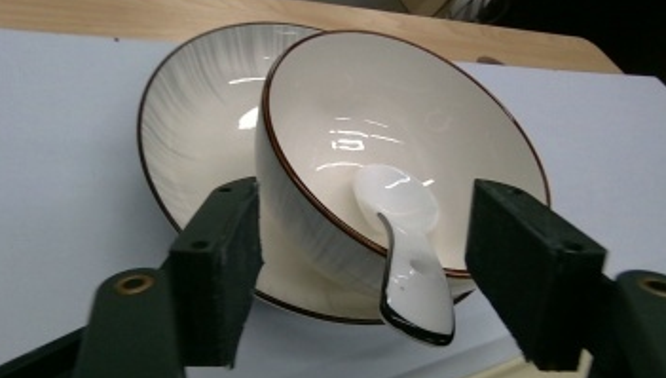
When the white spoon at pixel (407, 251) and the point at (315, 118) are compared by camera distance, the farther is the point at (315, 118).
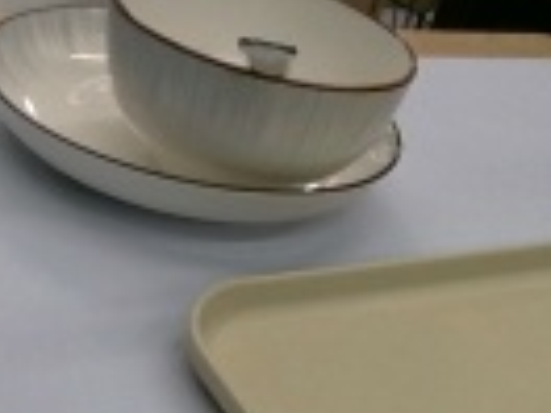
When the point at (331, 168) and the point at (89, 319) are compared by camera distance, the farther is the point at (331, 168).
